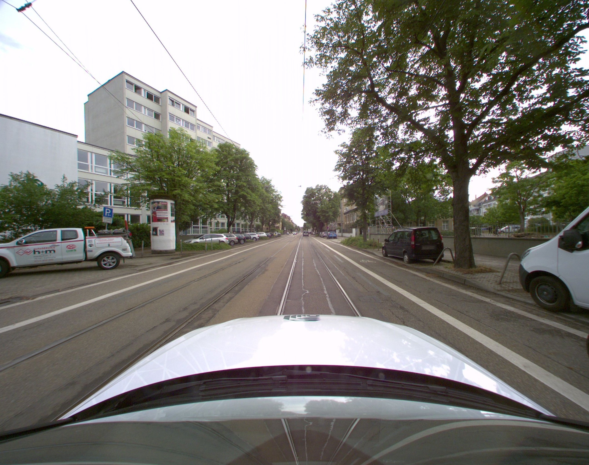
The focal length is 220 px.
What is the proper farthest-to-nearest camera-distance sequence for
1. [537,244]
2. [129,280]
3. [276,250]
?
[276,250], [129,280], [537,244]

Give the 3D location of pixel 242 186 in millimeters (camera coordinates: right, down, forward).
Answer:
(-7270, -5706, 28424)

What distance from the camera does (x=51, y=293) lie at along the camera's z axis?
615 cm

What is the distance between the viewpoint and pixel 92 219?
1461 cm

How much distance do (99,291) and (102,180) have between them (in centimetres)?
2833

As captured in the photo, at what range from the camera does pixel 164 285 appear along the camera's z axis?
669cm

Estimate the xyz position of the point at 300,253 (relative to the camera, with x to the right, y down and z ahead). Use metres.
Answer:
(0.11, 1.58, 15.66)

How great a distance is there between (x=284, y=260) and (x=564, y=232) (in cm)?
979

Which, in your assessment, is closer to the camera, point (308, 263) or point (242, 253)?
point (308, 263)

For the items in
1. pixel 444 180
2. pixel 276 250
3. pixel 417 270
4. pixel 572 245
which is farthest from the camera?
pixel 276 250

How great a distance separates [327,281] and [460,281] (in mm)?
4251

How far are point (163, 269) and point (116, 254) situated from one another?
2.50m

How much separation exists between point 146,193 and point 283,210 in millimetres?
41377

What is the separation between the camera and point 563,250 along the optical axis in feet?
13.7

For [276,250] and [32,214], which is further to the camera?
[276,250]

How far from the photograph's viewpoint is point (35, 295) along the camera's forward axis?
601 cm

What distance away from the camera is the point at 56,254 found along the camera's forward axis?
8.70 m

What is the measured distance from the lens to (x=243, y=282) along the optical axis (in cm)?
678

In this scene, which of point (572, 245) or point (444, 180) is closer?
point (572, 245)

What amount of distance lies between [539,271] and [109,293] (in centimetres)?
1035

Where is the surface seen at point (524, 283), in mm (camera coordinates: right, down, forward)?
(5076, 1152, 4955)

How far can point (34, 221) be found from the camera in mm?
12597

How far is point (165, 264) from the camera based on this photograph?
1183cm
